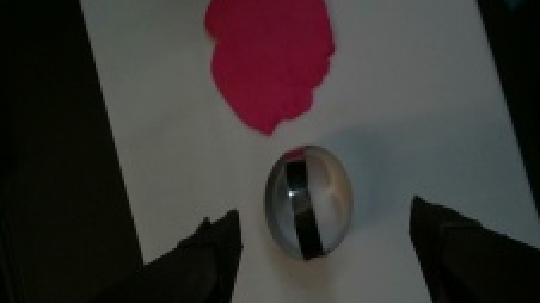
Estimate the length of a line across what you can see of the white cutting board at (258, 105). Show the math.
Real size ≈ 26.2 cm
Endpoints: (118, 144), (486, 42)
Size in pixels = √((486 - 118)² + (144 - 42)²) = 382 px
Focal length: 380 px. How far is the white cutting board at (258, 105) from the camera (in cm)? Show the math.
Depth = focal length × real size / size in pixels = 380 × 26.2 / 382 = 26.1 cm
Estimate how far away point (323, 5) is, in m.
0.259
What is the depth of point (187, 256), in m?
0.105
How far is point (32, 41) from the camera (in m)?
0.270
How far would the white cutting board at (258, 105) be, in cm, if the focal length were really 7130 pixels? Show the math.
Depth = focal length × real size / size in pixels = 7130 × 26.2 / 382 = 489.0 cm
